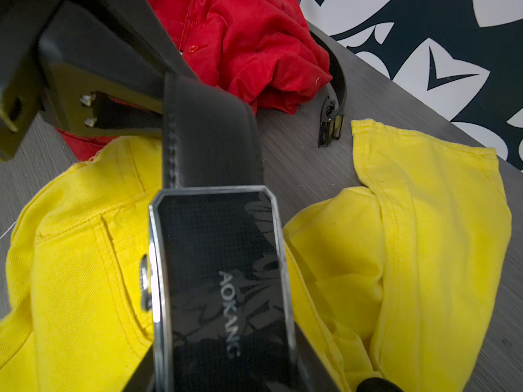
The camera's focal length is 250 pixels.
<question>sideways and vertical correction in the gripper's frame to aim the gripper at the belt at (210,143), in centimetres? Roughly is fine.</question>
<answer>1 centimetre to the left; 7 centimetres up.</answer>
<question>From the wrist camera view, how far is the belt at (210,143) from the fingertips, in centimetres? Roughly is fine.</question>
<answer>About 7 centimetres.</answer>
